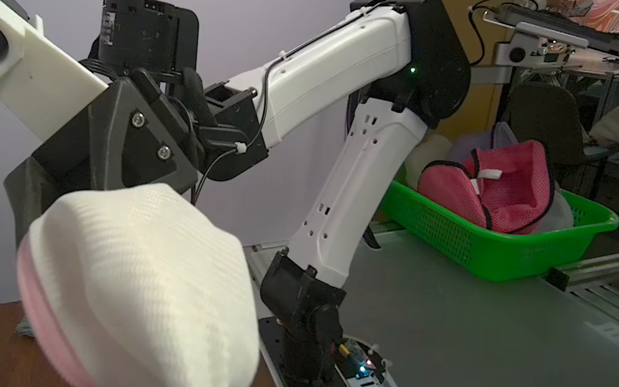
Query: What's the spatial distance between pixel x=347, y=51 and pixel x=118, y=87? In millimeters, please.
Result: approx. 257 mm
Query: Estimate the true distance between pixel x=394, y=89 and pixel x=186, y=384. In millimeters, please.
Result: approx. 419 mm
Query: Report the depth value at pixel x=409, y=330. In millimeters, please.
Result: approx. 633 mm
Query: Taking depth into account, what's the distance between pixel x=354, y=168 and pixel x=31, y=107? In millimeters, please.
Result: approx. 335 mm
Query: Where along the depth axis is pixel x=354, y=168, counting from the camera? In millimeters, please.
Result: approx. 468 mm
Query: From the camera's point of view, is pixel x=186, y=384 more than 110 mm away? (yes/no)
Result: no
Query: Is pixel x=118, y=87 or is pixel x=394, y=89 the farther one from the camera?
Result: pixel x=394, y=89
